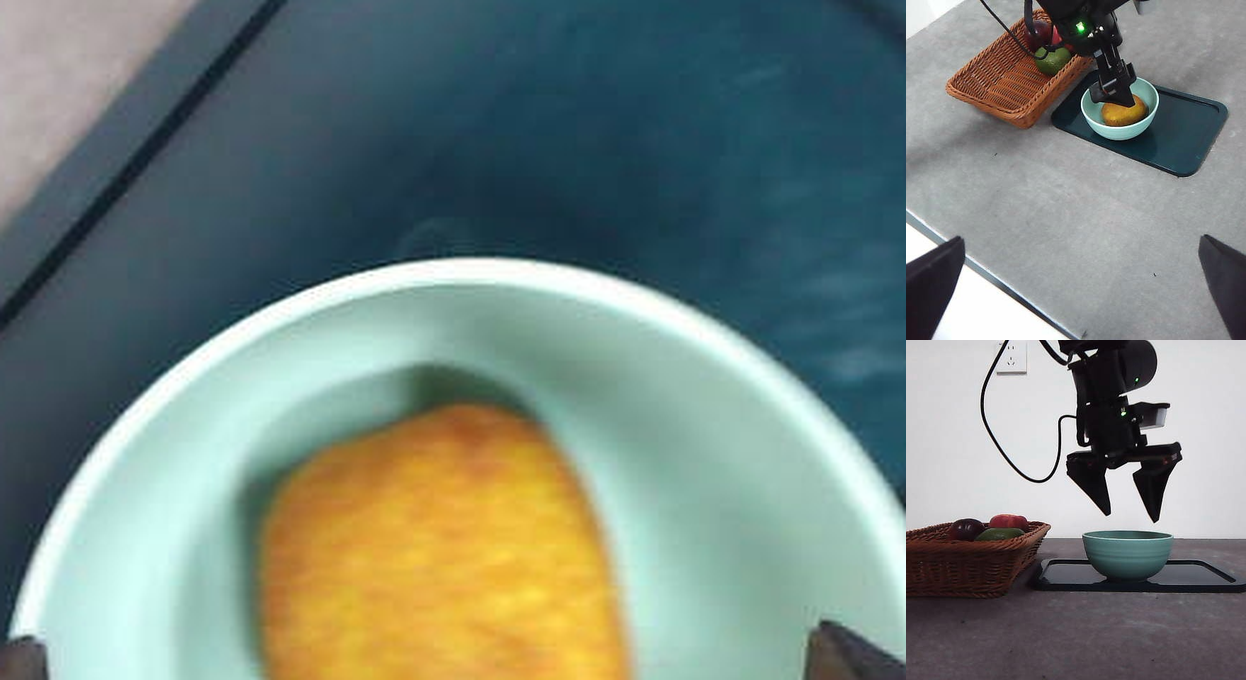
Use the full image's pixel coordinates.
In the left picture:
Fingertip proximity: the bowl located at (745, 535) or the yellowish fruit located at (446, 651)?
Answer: The yellowish fruit sits closer.
